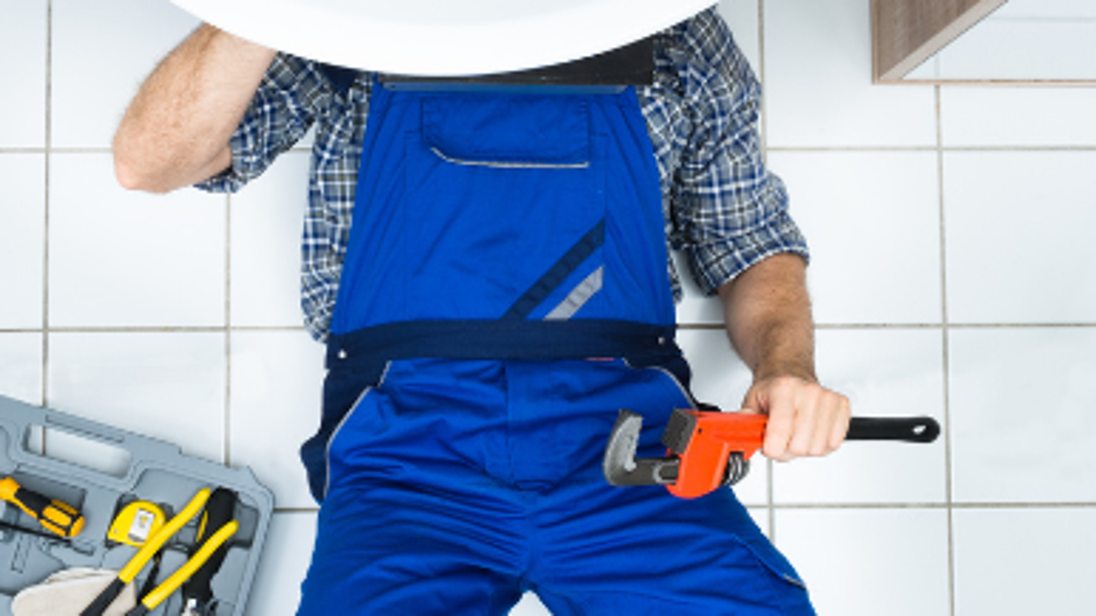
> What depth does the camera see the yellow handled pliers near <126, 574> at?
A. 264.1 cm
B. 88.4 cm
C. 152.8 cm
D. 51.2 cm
C
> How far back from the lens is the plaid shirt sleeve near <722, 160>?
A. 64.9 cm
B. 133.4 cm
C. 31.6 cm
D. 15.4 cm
B
